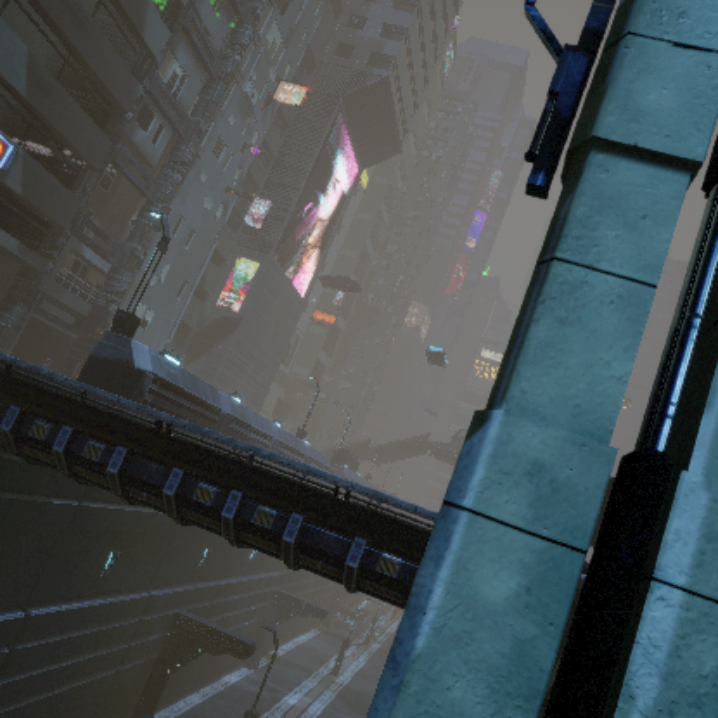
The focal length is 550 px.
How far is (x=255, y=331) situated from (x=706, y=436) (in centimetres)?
4473

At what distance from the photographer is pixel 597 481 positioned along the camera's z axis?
3.09m

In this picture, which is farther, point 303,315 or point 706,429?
point 303,315

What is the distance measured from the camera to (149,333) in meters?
37.3

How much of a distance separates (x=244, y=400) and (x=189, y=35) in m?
26.2

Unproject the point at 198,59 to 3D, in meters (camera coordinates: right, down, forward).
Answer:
(-8.87, -16.78, 35.02)

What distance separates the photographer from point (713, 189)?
3.67 m

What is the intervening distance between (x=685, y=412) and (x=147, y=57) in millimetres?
31500

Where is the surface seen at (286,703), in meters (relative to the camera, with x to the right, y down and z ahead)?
(-4.02, 19.43, 29.83)

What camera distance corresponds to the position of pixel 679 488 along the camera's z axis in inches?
118

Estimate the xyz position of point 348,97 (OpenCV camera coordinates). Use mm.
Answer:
(-484, -21399, 49252)

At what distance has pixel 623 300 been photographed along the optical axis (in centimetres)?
347

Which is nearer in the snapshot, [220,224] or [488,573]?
[488,573]

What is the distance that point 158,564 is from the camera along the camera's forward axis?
21419 mm

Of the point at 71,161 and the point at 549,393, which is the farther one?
the point at 71,161

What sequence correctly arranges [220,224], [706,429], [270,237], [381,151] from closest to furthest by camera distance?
1. [706,429]
2. [220,224]
3. [270,237]
4. [381,151]

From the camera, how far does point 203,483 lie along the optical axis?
11432 millimetres

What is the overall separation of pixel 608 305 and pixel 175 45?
35.5m

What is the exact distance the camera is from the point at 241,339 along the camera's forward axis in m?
44.9

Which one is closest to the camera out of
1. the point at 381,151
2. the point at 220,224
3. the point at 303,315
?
the point at 220,224

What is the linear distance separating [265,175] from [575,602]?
42.8 metres

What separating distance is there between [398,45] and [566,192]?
5194 centimetres

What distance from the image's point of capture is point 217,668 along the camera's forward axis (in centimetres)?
2990
